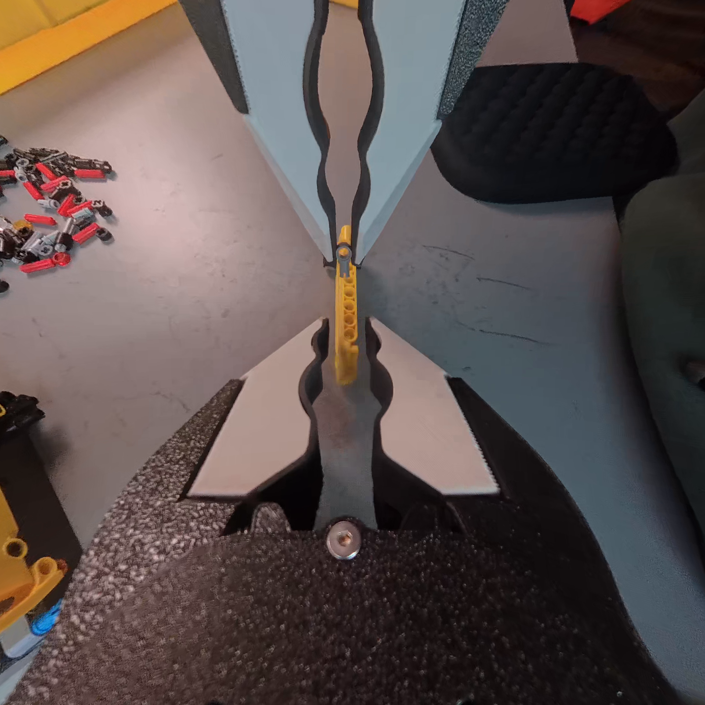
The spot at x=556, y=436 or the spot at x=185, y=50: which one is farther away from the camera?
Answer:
spot at x=185, y=50
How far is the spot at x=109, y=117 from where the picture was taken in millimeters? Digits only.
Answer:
219
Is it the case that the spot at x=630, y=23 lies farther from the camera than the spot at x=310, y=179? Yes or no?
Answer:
Yes
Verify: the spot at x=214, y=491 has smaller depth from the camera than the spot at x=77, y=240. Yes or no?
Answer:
Yes
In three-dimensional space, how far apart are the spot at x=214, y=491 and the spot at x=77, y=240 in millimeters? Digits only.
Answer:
205
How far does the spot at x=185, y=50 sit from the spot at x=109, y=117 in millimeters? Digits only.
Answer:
95
